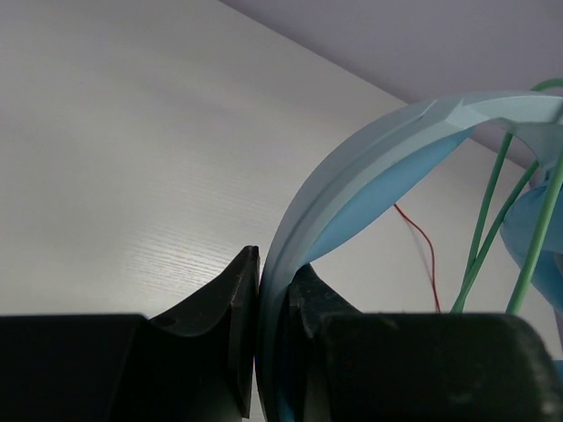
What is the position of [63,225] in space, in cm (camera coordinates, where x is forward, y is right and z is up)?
(30.3, -18.5, -1.2)

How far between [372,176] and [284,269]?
3.6 cm

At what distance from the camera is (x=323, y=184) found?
4.00 inches

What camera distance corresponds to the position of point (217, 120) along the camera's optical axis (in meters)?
0.412

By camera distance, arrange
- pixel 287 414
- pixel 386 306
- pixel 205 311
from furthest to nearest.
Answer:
pixel 386 306 → pixel 287 414 → pixel 205 311

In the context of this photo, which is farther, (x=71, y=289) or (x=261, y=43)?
(x=261, y=43)

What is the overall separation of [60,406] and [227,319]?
1.89 inches

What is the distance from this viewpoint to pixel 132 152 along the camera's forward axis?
351 millimetres

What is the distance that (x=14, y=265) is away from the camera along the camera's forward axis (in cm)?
27.8

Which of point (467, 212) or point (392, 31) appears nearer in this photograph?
point (392, 31)

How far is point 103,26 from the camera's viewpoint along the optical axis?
0.382 meters

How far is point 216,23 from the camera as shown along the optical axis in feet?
1.508

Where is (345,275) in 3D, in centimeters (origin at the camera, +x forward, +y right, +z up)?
(42.8, 7.8, -7.7)

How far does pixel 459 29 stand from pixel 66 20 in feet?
1.570

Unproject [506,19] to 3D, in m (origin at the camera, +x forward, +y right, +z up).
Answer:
(0.464, 0.296, 0.252)

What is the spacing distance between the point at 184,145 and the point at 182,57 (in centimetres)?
11.6

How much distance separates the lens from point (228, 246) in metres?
0.368

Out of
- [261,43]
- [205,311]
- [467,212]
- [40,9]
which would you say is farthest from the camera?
[467,212]

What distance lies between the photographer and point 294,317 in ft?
0.257

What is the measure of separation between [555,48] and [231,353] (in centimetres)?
63.2

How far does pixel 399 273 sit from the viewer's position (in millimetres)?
471

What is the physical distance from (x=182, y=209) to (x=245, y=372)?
0.278m

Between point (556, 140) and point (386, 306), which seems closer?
point (556, 140)
